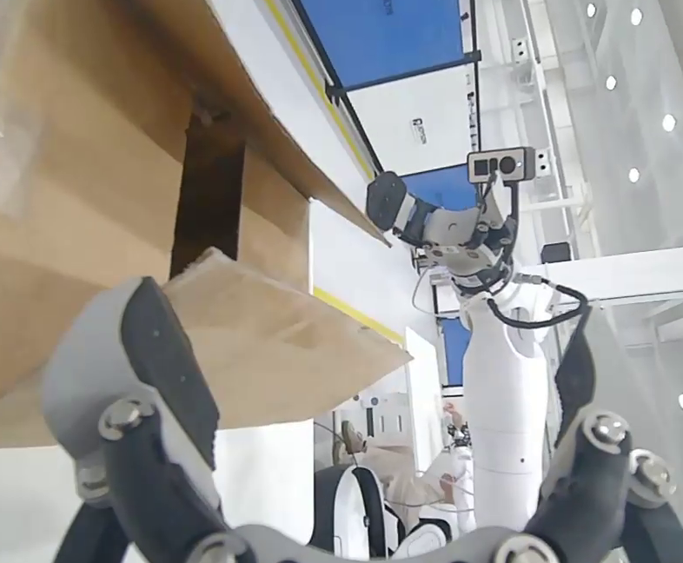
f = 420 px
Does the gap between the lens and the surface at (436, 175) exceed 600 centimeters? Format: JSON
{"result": false}

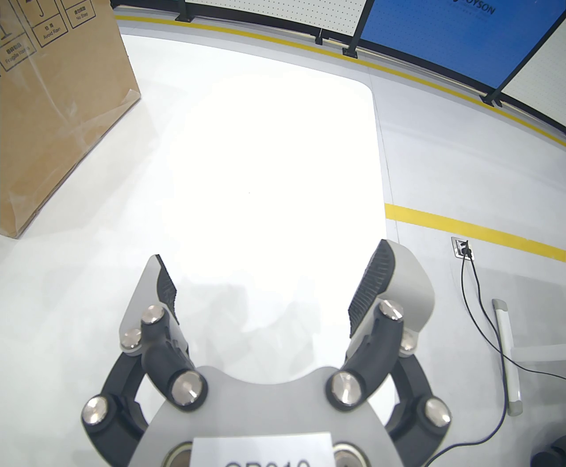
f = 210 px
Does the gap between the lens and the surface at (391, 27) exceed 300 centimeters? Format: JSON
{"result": false}

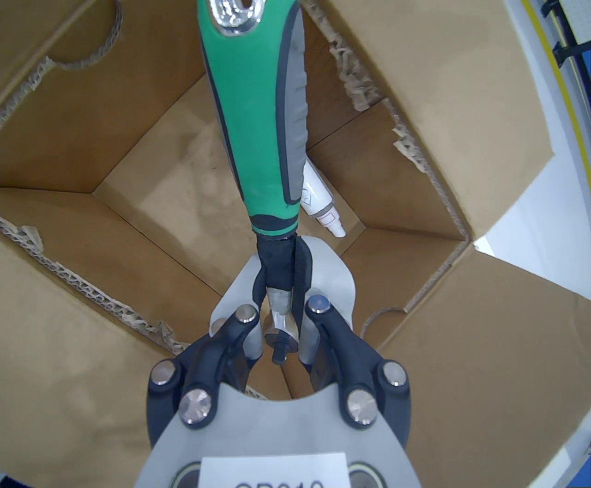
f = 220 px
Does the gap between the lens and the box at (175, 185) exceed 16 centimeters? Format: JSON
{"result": true}

